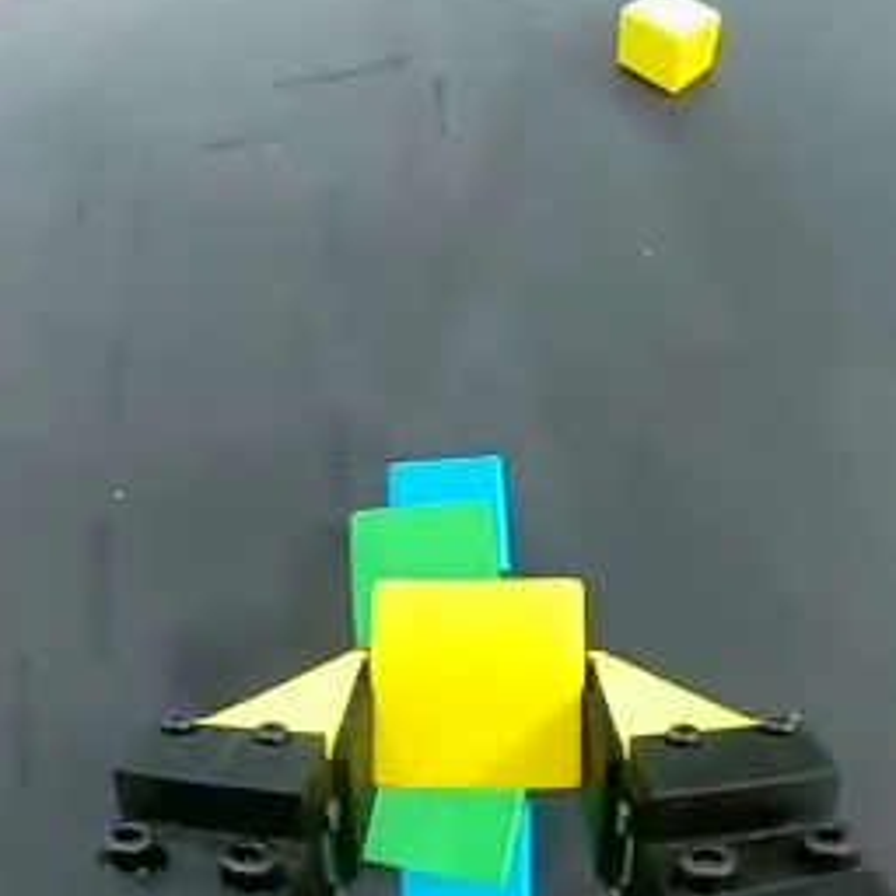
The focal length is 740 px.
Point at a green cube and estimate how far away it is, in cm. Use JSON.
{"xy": [446, 540], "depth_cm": 15.1}
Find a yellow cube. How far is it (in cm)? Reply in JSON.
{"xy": [670, 33], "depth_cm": 26.1}
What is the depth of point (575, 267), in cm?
25.0
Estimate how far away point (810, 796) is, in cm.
6.4
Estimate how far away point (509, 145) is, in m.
0.279
